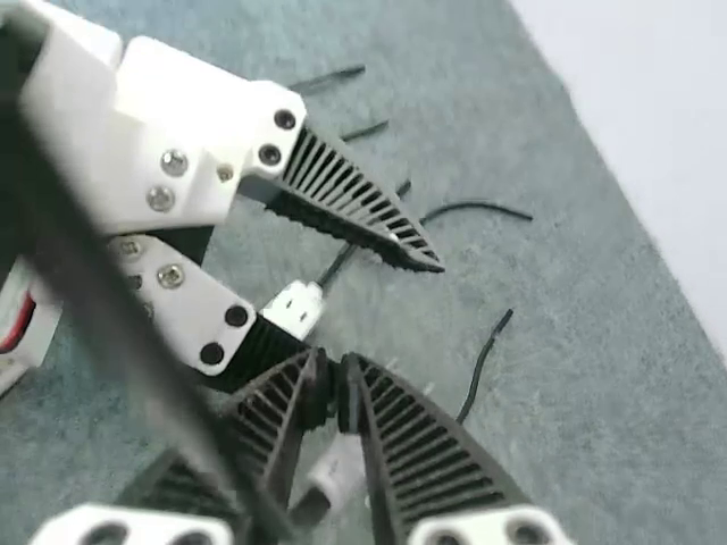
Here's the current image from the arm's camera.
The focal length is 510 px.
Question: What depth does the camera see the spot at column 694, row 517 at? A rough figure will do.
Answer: 39 centimeters

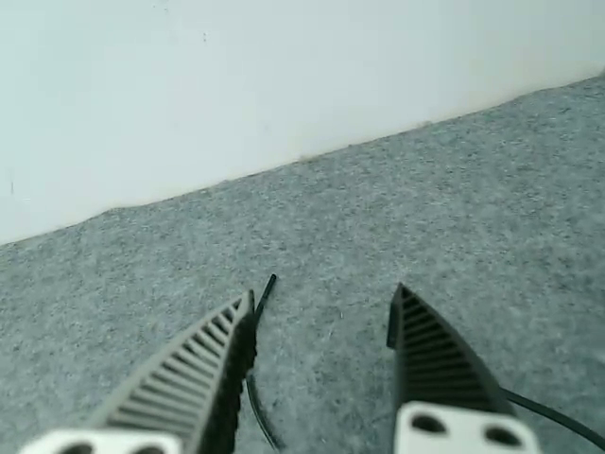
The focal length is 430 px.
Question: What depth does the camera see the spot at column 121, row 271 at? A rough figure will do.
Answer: 34 centimeters

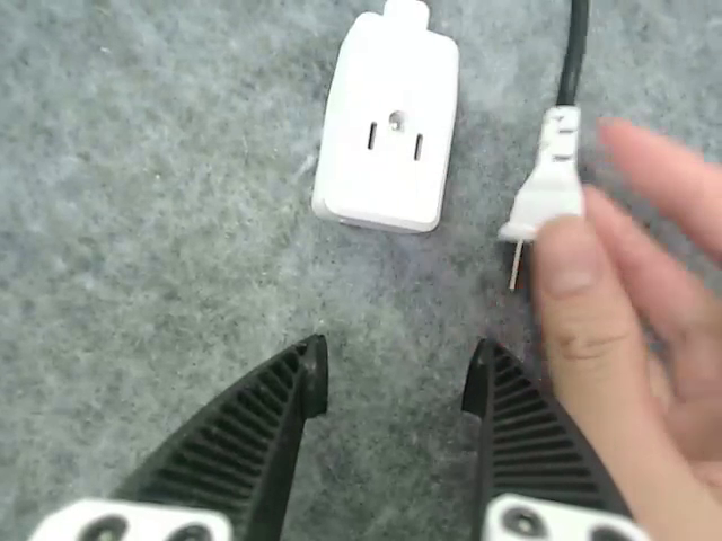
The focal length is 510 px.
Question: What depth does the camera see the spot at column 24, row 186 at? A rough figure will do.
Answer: 12 centimeters

